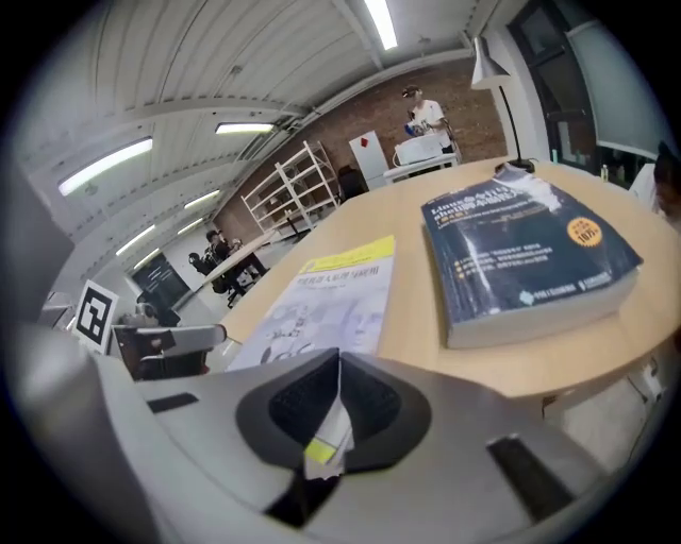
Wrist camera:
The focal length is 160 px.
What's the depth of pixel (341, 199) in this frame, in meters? 3.518 m
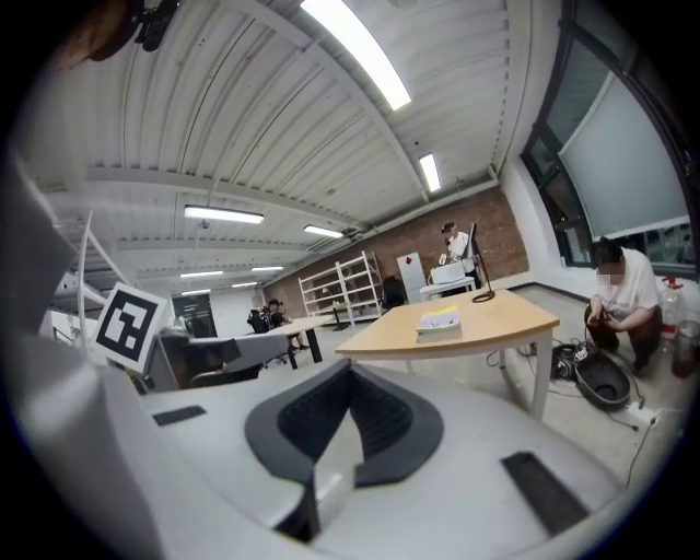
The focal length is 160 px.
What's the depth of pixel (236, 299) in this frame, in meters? 5.865 m
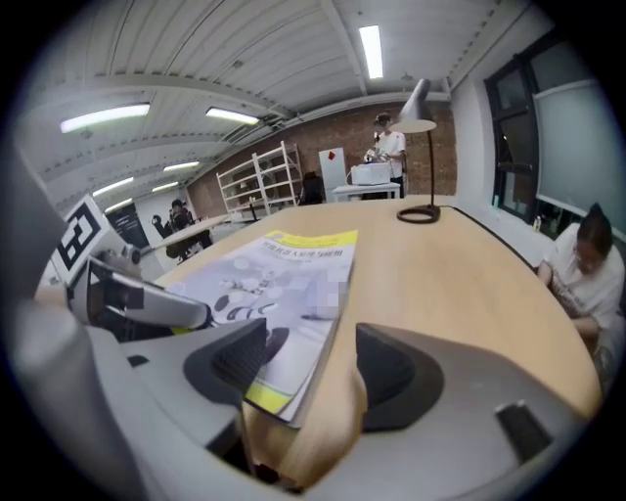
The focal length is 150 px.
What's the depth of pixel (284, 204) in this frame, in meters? 4.566 m
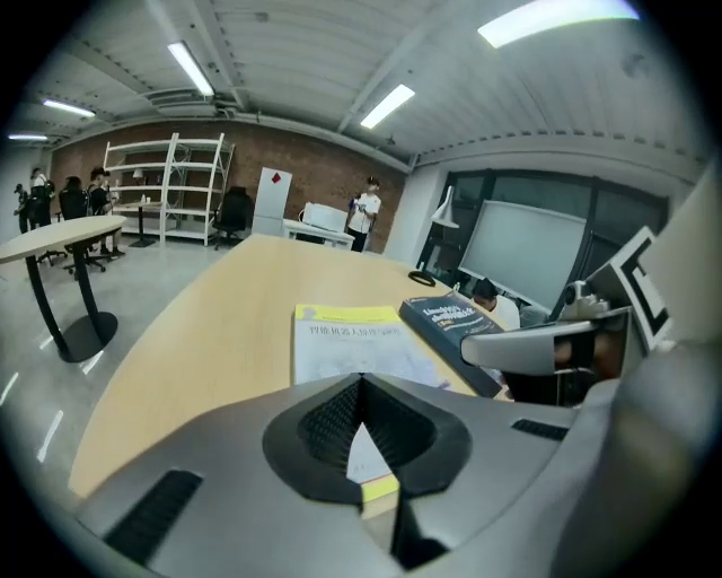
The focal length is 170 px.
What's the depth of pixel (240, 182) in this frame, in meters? 2.649 m
